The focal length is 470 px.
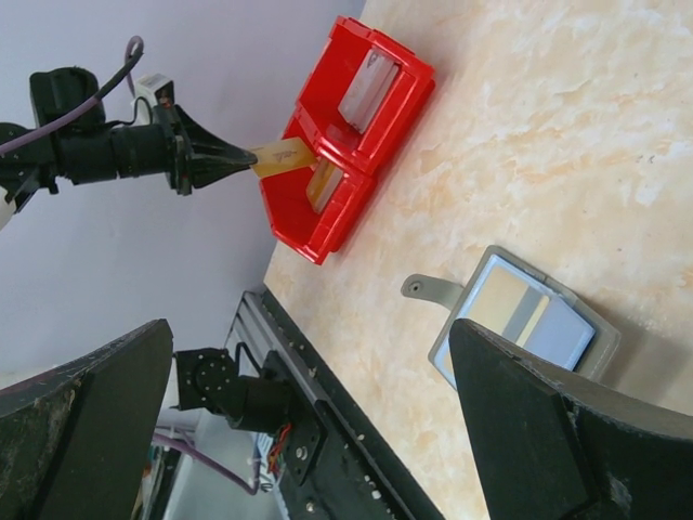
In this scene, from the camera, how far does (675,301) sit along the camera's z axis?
243 mm

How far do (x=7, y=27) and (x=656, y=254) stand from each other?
2.532ft

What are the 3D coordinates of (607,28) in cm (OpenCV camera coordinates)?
(17.7, -15.7, 32.4)

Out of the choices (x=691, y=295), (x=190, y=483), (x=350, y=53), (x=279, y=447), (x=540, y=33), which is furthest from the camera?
(x=190, y=483)

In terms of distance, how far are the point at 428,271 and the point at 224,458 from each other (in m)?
0.483

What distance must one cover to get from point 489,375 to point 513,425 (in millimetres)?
16

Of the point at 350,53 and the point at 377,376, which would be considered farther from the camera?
the point at 350,53

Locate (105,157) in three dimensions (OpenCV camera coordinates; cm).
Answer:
(-25.3, -10.7, 47.7)

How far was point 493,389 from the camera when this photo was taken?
4.52 inches

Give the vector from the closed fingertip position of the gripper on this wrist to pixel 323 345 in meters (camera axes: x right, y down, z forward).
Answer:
(-0.016, 0.077, 0.393)

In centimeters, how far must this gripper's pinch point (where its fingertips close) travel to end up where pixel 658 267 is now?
20.7

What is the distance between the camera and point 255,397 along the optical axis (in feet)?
1.705

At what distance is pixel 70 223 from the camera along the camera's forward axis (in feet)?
2.271

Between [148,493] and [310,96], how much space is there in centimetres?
82.9

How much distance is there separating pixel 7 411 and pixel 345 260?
48.2 centimetres

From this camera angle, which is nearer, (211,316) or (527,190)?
(527,190)

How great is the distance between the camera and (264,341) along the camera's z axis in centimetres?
69.4

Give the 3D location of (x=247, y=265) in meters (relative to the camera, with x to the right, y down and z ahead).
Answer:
(-0.177, 0.011, 0.825)

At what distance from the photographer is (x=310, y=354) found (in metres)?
0.573

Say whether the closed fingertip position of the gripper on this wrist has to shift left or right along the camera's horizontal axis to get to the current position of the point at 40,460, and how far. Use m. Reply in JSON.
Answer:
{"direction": "left", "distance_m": 0.039}

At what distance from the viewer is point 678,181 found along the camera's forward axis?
258 mm

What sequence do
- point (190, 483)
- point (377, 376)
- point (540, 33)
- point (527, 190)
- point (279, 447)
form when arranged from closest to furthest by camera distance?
point (527, 190), point (540, 33), point (377, 376), point (279, 447), point (190, 483)

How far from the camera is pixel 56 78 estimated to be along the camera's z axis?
0.476 m

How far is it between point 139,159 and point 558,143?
403 millimetres

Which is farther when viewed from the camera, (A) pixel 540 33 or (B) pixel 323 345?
(B) pixel 323 345

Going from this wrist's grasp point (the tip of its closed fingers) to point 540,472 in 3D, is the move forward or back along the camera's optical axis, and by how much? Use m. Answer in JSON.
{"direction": "back", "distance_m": 0.058}

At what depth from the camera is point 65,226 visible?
690 mm
